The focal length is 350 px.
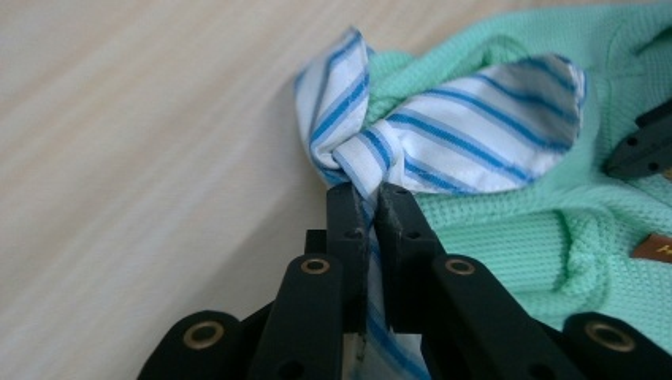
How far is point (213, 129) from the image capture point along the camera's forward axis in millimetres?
133

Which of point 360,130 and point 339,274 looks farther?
point 360,130

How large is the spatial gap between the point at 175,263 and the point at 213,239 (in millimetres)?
15

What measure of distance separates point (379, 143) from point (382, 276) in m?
0.043

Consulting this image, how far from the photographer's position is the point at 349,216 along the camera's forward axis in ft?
0.281

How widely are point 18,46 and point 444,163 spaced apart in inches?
6.64

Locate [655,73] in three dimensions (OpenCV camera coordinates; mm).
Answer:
(155, -57, 166)

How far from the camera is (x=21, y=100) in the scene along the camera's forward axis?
0.417 ft

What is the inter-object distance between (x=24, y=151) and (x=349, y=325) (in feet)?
0.428

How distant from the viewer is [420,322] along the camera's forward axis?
0.256ft

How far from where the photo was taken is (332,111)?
10.9 centimetres

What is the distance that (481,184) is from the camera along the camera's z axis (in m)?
0.119

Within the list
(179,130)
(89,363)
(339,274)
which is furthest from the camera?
(179,130)

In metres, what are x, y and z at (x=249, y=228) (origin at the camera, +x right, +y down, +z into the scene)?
(-0.031, 0.014, 0.124)

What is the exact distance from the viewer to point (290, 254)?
12.4 cm

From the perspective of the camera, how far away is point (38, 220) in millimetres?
116

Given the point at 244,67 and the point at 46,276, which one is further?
the point at 244,67

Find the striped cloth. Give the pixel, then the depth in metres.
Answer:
(466,135), 0.123 metres
